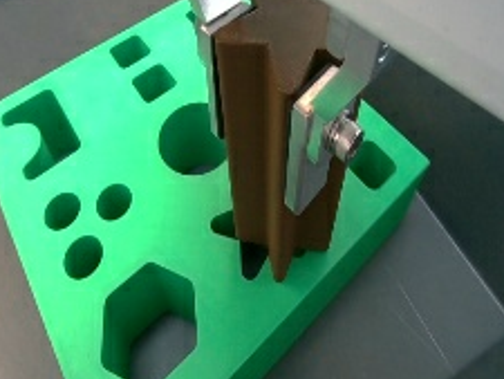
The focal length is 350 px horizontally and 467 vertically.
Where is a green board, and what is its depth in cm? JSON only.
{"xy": [108, 176], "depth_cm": 22.8}
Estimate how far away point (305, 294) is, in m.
0.192
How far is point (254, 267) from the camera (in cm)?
19.8
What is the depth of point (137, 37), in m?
0.296
